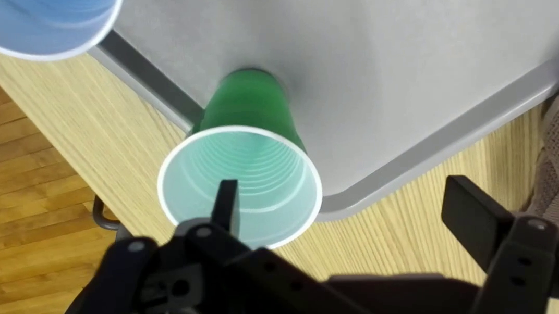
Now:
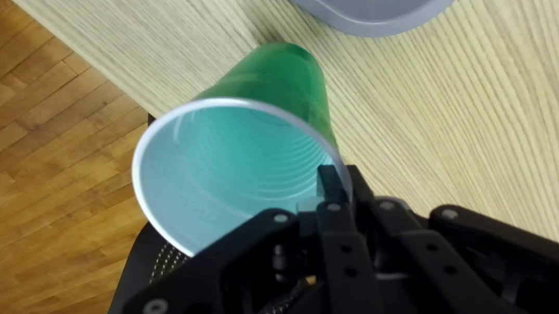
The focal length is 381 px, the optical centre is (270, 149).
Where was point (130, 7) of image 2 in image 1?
[139, 163]
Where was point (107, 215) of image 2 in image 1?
[21, 251]
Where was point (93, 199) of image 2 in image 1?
[11, 232]
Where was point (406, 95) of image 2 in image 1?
[323, 252]
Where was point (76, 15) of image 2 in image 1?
[96, 160]
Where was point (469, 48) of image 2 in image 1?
[368, 233]
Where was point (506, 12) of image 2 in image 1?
[392, 218]
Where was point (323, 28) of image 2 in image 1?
hidden
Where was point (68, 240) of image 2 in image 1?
out of view
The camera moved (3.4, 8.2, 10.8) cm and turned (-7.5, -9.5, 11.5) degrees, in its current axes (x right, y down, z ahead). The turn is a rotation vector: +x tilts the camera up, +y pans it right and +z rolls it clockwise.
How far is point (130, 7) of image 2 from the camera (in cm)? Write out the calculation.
In image 1: (139, 163)
Lens distortion: small
With the camera's turn undone = (139, 163) rotated by (7.5, 9.5, -11.5) degrees = (206, 132)
Shift in y = 132 - 7 = 125 px
Pixels from centre = 132 - 149 = -17 px
Depth = (focal length * move down - pixels from centre * move ahead) / shift = (381 * 8.2 - (-17) * 10.8) / 125 = (3124.2 - (-183.6)) / 125 = 3307.8 / 125 = 26.5 cm
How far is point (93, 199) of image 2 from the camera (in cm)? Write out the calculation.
In image 1: (11, 232)
Lens distortion: small
With the camera's turn undone = (11, 232) rotated by (7.5, 9.5, -11.5) degrees = (113, 215)
Shift in x = 113 - 93 = 20 px
Pixels from centre = 113 - 270 = -157 px
Depth = (focal length * move right - pixels from centre * move ahead) / shift = (381 * 3.4 - (-157) * 10.8) / 20 = (1295.4 - (-1695.6)) / 20 = 2991 / 20 = 149.6 cm
